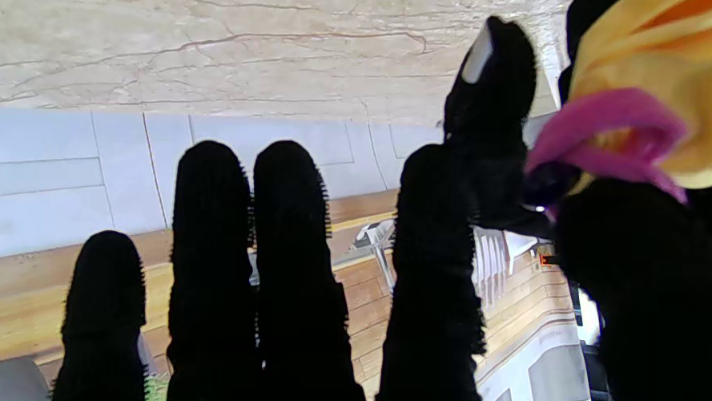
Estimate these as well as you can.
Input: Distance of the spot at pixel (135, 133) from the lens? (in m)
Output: ~0.409 m
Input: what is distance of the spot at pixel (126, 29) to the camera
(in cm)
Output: ~23.6 cm
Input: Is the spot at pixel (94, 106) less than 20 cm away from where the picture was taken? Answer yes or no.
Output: No
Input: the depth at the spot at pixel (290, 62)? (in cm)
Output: ~34.1 cm
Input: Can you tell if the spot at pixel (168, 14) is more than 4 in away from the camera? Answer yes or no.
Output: Yes
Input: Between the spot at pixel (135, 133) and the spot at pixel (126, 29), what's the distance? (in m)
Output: ~0.195 m
